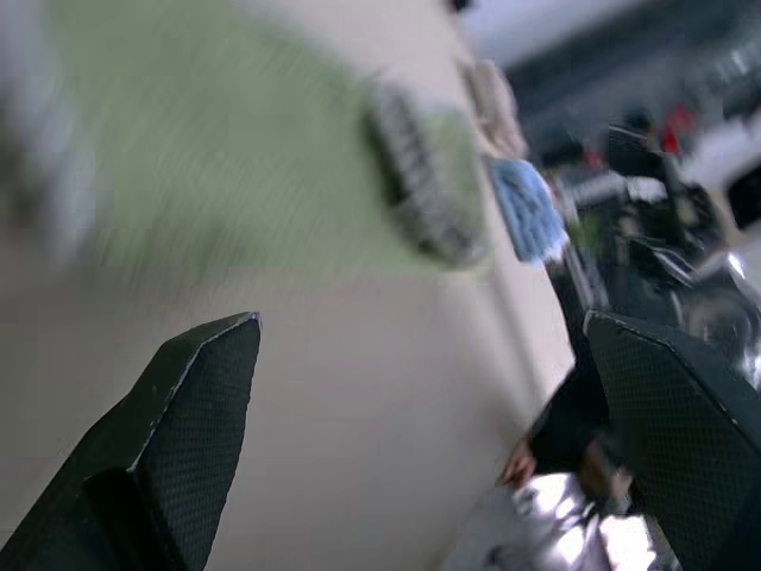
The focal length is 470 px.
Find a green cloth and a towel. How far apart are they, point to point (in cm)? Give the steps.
Green cloth: at (239, 159), depth ≈ 13.6 cm
Towel: at (532, 219), depth ≈ 62.3 cm
Gap across the image ≈ 24.7 cm
Depth gap = 62.3 − 13.6 = 48.7 cm
Total distance = √(gap across the image² + depth gap²) = √(24.7² + 48.7²) = 54.6 cm
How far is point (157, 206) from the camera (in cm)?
10.4
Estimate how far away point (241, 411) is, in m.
0.087
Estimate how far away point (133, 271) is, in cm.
9.5
